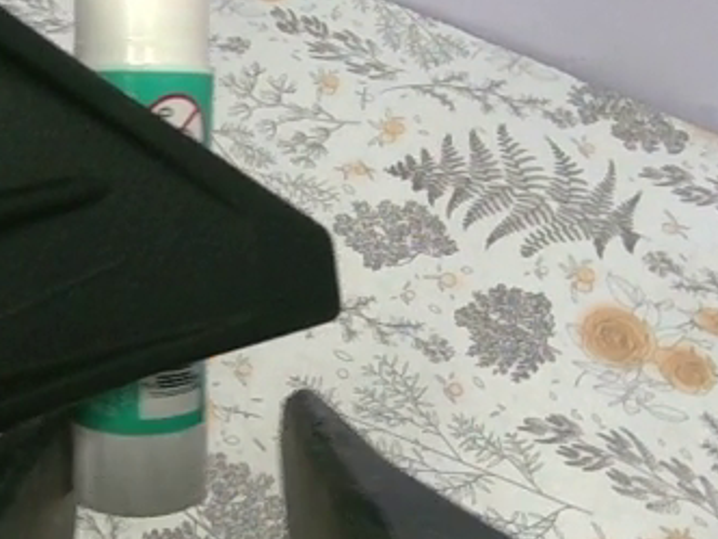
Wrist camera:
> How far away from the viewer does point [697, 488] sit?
522 mm
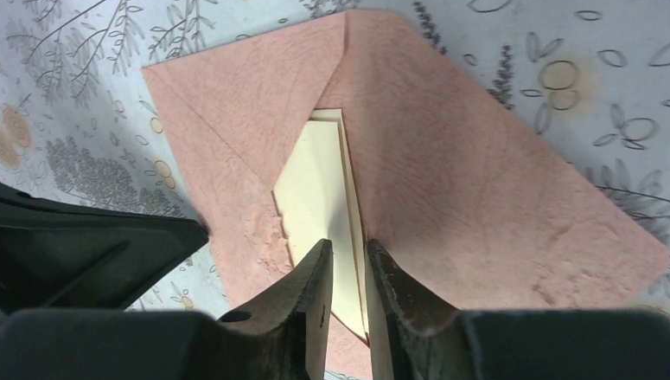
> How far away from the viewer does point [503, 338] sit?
31 mm
